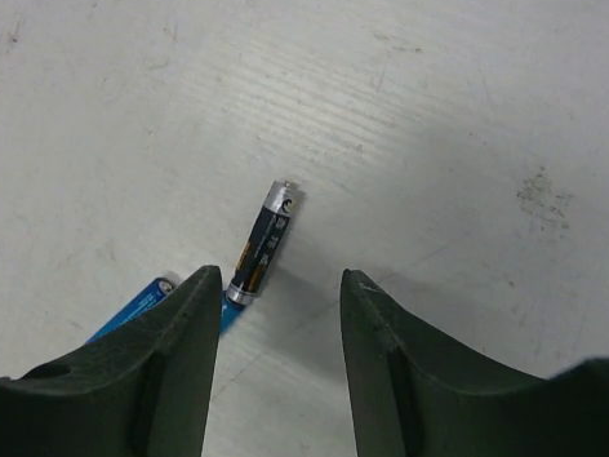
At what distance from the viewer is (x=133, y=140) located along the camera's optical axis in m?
0.179

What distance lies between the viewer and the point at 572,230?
0.155 meters

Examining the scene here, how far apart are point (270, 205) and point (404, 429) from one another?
106mm

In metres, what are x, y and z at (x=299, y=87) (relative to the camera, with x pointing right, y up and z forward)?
(-0.002, 0.046, 0.166)

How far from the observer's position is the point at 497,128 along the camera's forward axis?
0.512 feet

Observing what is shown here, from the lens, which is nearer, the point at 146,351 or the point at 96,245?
the point at 146,351

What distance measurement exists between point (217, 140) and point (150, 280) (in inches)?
2.23

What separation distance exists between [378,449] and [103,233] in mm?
134

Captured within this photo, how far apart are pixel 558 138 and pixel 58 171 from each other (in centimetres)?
17.1

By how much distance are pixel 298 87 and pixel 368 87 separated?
0.074 ft

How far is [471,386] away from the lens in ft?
0.217

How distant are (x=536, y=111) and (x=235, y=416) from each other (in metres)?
0.142

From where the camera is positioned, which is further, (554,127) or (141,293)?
(141,293)

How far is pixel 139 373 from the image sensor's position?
73 mm

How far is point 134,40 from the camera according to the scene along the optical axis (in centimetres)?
17.5

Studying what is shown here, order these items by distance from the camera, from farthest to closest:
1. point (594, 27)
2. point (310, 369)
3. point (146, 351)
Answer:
point (310, 369) → point (594, 27) → point (146, 351)

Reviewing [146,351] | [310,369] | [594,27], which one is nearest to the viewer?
[146,351]

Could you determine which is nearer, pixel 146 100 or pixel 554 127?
pixel 554 127

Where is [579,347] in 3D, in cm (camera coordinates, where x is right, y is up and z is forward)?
(8.5, -3.7, 15.8)

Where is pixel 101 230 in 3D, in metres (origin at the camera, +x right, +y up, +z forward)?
(-0.075, -0.001, 0.185)

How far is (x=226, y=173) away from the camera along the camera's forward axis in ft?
0.569

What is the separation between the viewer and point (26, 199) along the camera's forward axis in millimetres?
189

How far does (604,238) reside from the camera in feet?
0.504
